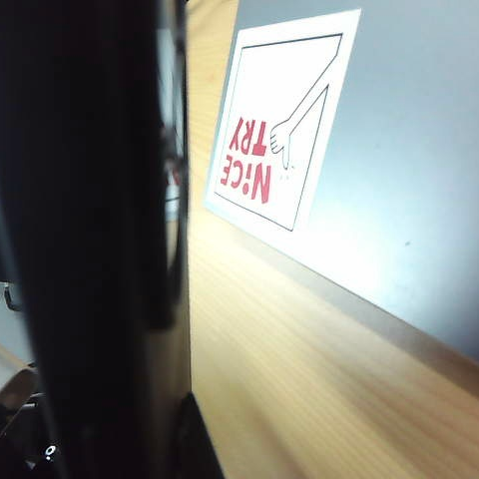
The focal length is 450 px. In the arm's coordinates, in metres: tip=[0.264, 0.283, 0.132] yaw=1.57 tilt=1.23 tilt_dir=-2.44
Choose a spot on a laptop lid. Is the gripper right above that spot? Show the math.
Laptop lid: at (398, 170)
Where the gripper would land: (461, 402)
Gap right in the image ≈ 0.005 m, ignoring height (the point only appears left of the landing spot because of the viewpoint)
Gap up in the image ≈ 0.070 m
Image right, in the arm's axes = (cos(yaw), sin(yaw)) = (cos(1.57), sin(1.57)) = (0.001, 1.000)
Image up, in the arm's axes = (-sin(yaw), cos(yaw)) = (-1.000, 0.001)
Move = gap right × image right + gap up × image up = 0.005 × (0.001, 1.000) + 0.070 × (-1.000, 0.001) = (-0.070, 0.005) m
Target = tip + move = (0.264, 0.283) + (-0.070, 0.005) = (0.194, 0.288) m
Length of the move = √((-0.070)² + 0.005²) = 0.070 m
Lined up (within 0.02 m)? 0.070 ≥ 0.02, so no
